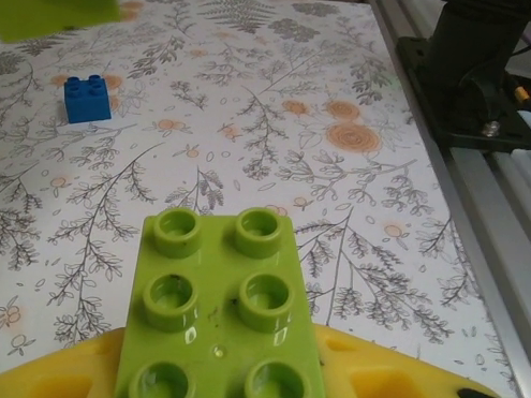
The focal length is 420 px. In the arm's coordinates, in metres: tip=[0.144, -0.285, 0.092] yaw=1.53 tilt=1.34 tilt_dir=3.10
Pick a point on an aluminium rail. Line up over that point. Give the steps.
Aluminium rail: pixel (496, 260)
Going straight down, the gripper lands at: (217, 347)
Error right in the image ≈ 0.153 m
Error up in the image ≈ 0.100 m
Image right, in the arm's axes = (cos(yaw), sin(yaw)) = (cos(1.53), sin(1.53)) = (0.041, 0.999)
Image up, in the arm's axes = (-sin(yaw), cos(yaw)) = (-0.999, 0.041)
Move = error right × image right + error up × image up = 0.153 × (0.041, 0.999) + 0.100 × (-0.999, 0.041) = (-0.094, 0.157) m
Target = tip + move = (0.144, -0.285) + (-0.094, 0.157) = (0.050, -0.128) m
Distance to move = √((-0.094)² + 0.157²) = 0.183 m
Lined up to begin with (within 0.02 m)? 0.183 ≥ 0.02, so no
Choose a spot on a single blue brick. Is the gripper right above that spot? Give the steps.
Single blue brick: pixel (86, 100)
Going straight down, the gripper lands at: (217, 347)
Error right in the image ≈ -0.091 m
Error up in the image ≈ 0.228 m
Image right, in the arm's axes = (cos(yaw), sin(yaw)) = (cos(1.53), sin(1.53)) = (0.041, 0.999)
Image up, in the arm's axes = (-sin(yaw), cos(yaw)) = (-0.999, 0.041)
Move = error right × image right + error up × image up = -0.091 × (0.041, 0.999) + 0.228 × (-0.999, 0.041) = (-0.232, -0.082) m
Target = tip + move = (0.144, -0.285) + (-0.232, -0.082) = (-0.088, -0.367) m
Distance to move = √((-0.232)² + (-0.082)²) = 0.246 m
Lined up (within 0.02 m)? 0.246 ≥ 0.02, so no
